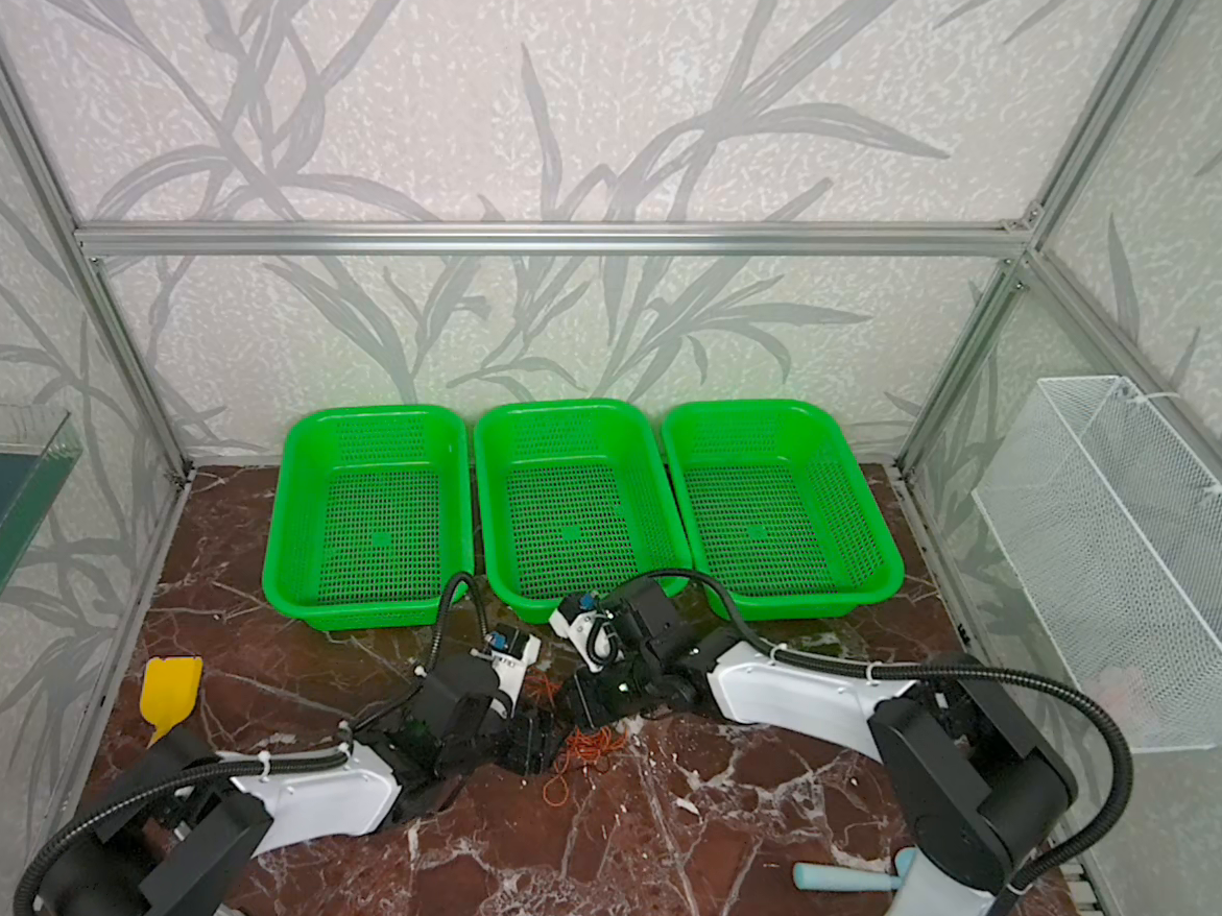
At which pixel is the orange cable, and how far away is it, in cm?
(618, 764), 92.0 cm
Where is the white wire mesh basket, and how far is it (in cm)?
(1197, 645), 62.1 cm
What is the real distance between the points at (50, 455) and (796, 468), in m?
1.016
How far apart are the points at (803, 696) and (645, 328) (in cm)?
66.2
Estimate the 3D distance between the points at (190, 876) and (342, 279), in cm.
79.6
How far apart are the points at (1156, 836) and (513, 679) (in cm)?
69.6
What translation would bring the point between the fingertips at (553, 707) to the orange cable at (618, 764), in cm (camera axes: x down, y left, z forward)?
6.9, -7.8, 0.7
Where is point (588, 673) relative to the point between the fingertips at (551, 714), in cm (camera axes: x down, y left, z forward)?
-5.7, -3.7, -5.5
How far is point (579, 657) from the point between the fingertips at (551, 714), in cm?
8.9
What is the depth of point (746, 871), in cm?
84.2
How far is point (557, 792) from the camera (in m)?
0.894
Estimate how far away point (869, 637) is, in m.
1.036
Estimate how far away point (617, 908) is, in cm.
81.9
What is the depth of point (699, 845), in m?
0.857
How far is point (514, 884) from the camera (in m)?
0.832
